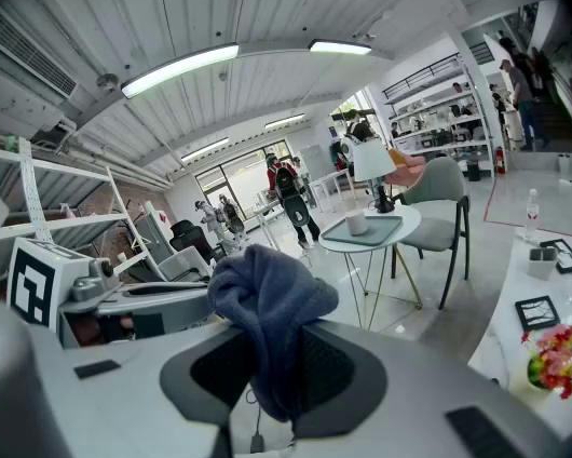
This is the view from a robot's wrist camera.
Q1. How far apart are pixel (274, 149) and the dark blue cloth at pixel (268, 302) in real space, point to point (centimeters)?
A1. 515.4 centimeters

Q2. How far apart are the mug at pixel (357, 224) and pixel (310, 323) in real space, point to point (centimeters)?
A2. 63.5 centimeters

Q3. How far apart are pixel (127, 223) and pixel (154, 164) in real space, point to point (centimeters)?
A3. 264.3 centimeters

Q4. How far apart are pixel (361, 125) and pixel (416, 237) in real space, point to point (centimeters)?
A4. 228.4 centimeters

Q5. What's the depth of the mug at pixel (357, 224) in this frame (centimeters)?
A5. 65.3 centimeters

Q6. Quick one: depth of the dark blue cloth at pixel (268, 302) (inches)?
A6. 3.5 inches

